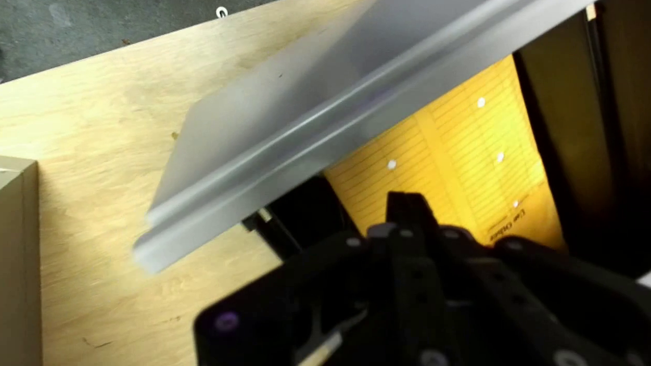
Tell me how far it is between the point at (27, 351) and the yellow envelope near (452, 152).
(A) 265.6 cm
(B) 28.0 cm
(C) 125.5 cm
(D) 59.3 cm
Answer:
(D)
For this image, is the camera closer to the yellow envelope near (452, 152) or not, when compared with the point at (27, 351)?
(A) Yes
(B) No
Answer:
(A)
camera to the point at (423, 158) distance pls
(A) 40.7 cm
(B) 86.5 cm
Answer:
(A)
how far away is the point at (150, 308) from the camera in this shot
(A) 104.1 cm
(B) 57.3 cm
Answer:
(B)
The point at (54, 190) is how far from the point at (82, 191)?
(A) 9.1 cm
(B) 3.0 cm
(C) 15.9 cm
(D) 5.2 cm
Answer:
(B)
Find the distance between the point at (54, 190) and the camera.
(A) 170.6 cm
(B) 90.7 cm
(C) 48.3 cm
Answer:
(C)
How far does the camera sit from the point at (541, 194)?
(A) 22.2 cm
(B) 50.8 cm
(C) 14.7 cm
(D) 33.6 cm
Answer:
(B)
